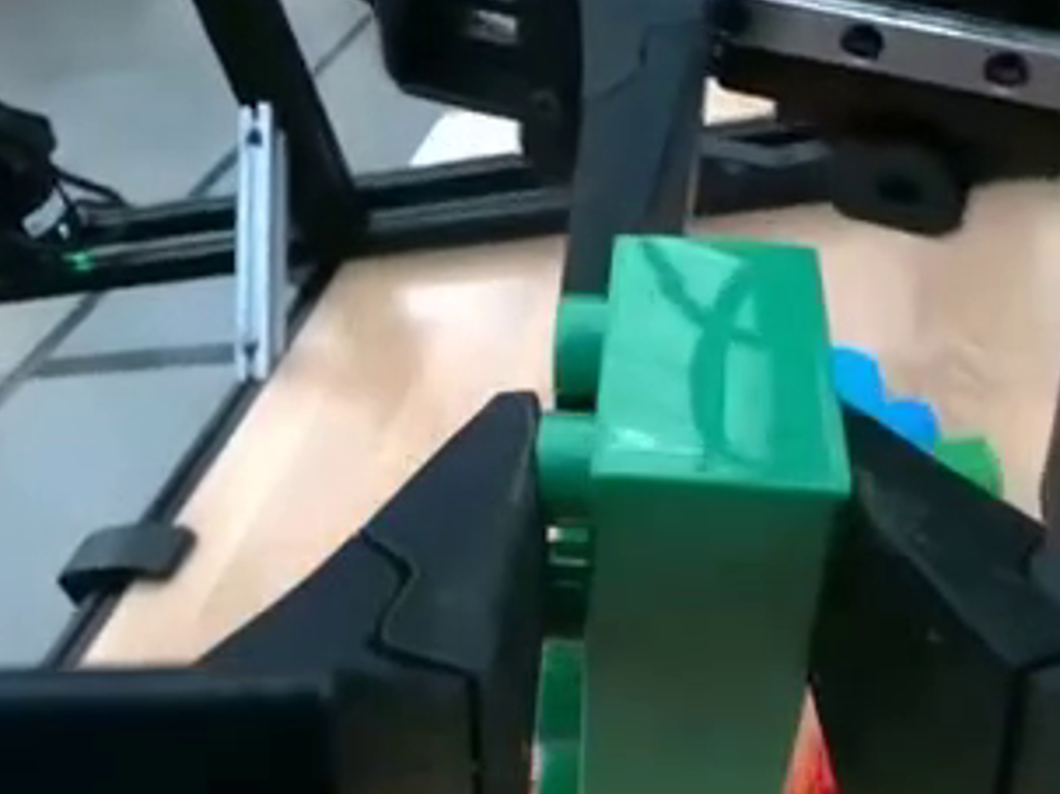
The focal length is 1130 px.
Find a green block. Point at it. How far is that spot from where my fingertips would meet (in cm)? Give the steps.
Where the fingertips would meet: pixel (657, 431), depth ≈ 10.9 cm
Green block: pixel (701, 393), depth ≈ 8.9 cm
Ahead = object depth - fingertip depth = 8.9 - 10.9 = -2.0 cm
Right of the fingertips ≈ 0.2 cm
Down from the fingertips ≈ -0.6 cm
Total distance = √(ahead² + right² + down²) = √((-2.0)² + 0.2² + (-0.6)²) = 2.1 cm
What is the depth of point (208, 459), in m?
0.542
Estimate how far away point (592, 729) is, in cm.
9.4
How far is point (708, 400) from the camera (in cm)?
8.8
